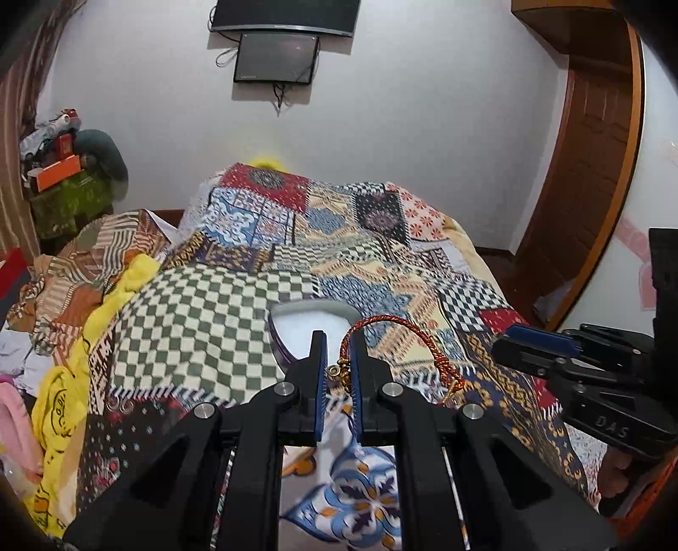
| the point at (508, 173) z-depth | 1.55 m. |
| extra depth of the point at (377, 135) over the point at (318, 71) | 0.26 m. |
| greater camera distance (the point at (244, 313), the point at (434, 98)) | The point at (434, 98). |
